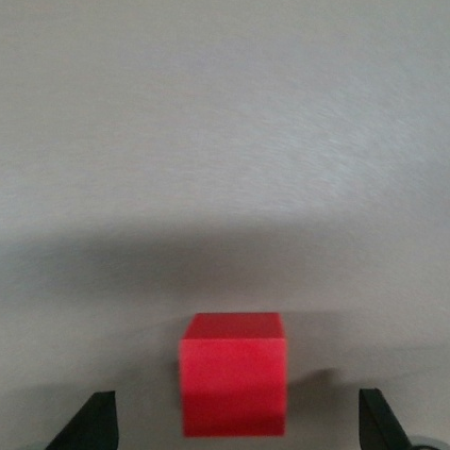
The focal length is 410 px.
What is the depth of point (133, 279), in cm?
16.4
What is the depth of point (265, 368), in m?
0.14
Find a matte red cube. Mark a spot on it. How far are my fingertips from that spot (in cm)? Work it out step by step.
Where the fingertips would meet: at (238, 397), depth ≈ 16.4 cm
Matte red cube: at (233, 352), depth ≈ 13.6 cm
Ahead = object depth - fingertip depth = 13.6 - 16.4 = -2.8 cm
Right of the fingertips ≈ 0.0 cm
Down from the fingertips ≈ -2.5 cm
Distance = √(ahead² + right² + down²) = √((-2.8)² + 0.0² + (-2.5)²) = 3.8 cm
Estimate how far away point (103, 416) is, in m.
0.14
